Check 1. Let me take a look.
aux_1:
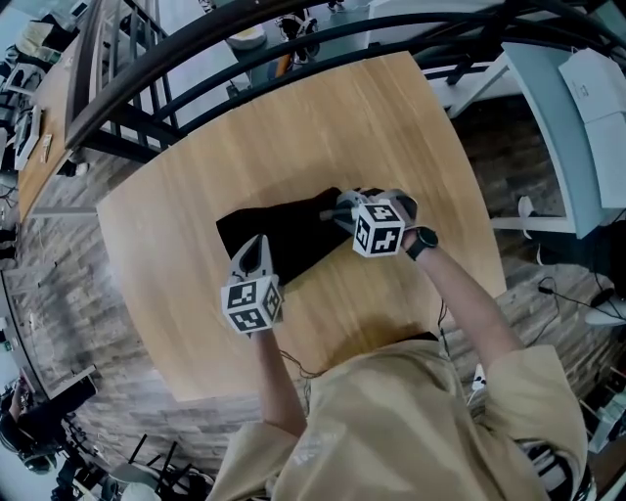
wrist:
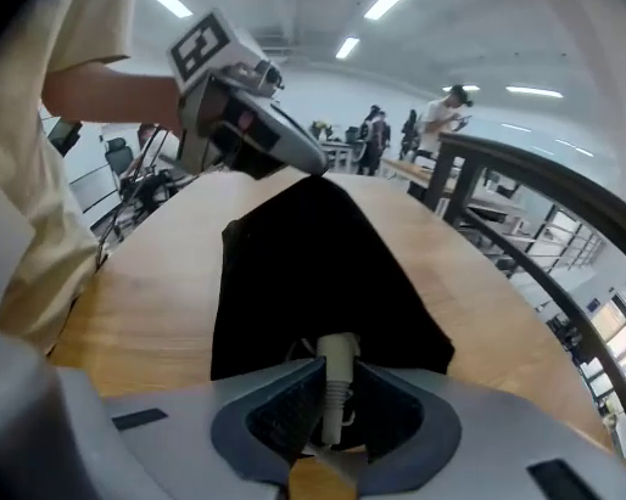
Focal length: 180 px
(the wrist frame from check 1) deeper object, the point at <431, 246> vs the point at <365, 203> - The point at <365, 203>.
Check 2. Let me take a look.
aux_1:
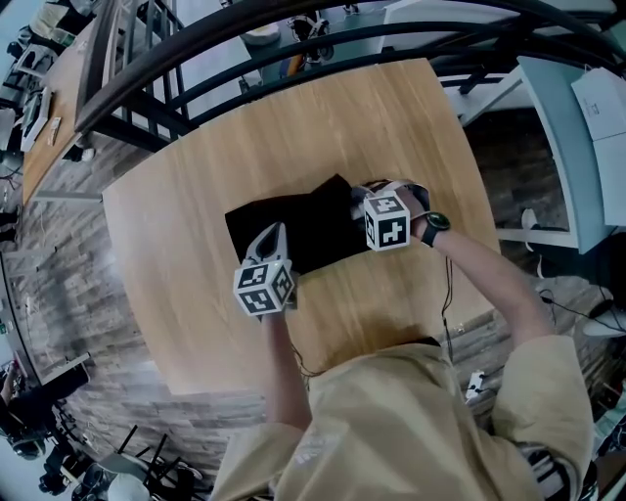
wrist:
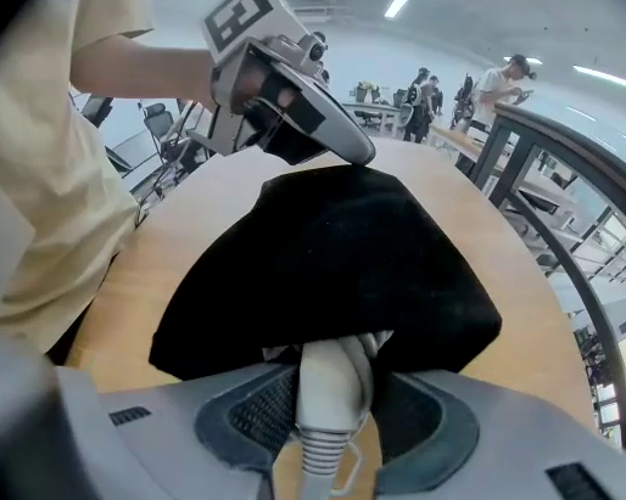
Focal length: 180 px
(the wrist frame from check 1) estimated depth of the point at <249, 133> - 14 cm.
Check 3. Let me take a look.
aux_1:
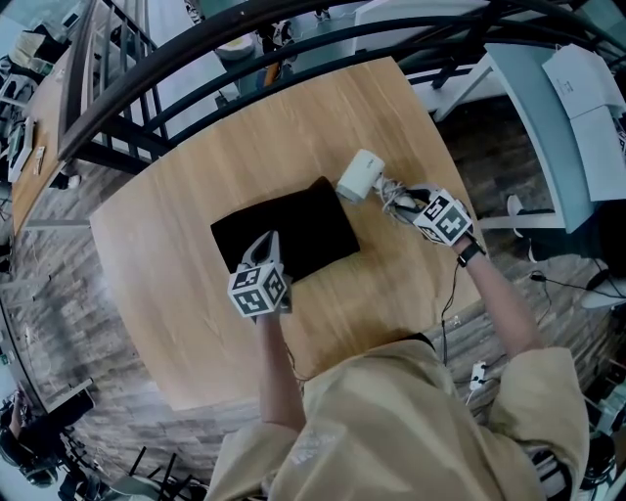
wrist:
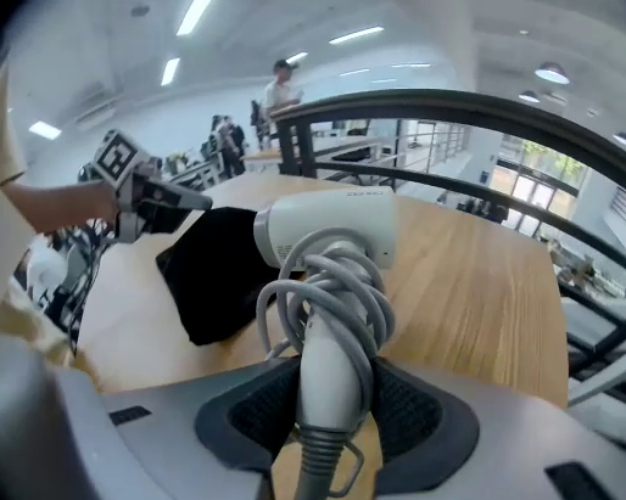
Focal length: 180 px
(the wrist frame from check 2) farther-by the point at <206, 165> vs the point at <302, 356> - 40 cm.
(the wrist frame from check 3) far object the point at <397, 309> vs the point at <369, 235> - The point at <397, 309>.
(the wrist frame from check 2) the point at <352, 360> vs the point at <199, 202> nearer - The point at <352, 360>.
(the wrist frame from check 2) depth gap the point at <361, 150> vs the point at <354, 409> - 6 cm.
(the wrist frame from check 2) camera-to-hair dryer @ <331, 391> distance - 8 cm.
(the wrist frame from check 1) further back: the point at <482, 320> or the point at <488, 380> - The point at <482, 320>.
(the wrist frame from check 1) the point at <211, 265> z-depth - 26 cm.
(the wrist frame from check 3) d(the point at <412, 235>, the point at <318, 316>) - 26 cm.
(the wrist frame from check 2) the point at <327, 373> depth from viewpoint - 9 cm.
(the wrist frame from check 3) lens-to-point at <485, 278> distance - 19 cm.
